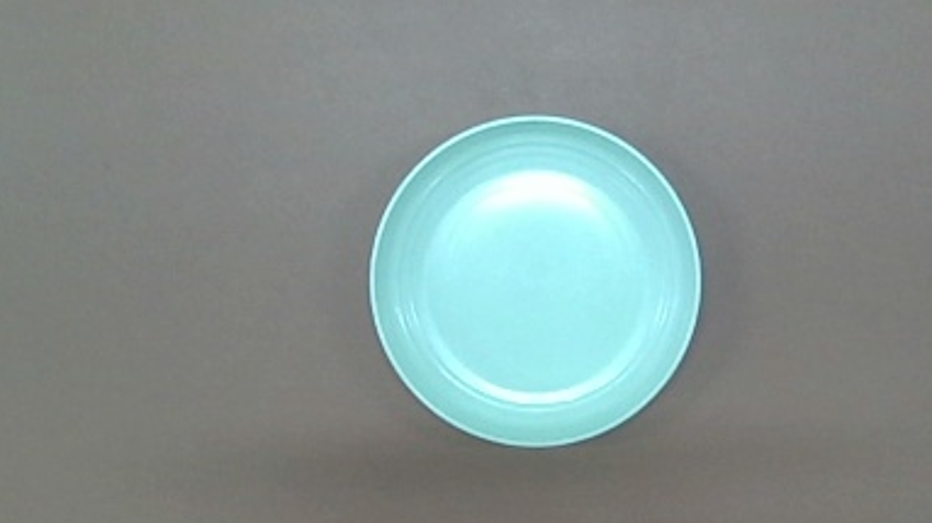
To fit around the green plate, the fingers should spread 0.196 meters.
